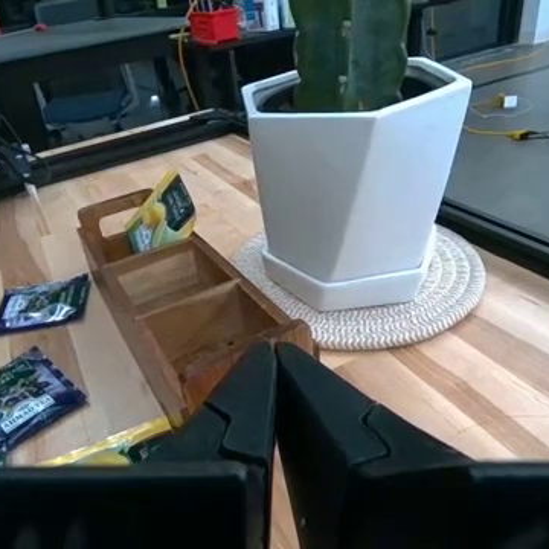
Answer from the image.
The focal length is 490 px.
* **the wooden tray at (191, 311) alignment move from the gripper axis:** Left: 3.8 centimeters, then down: 7.1 centimeters.
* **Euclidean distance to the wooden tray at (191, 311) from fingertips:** 19.9 centimeters.
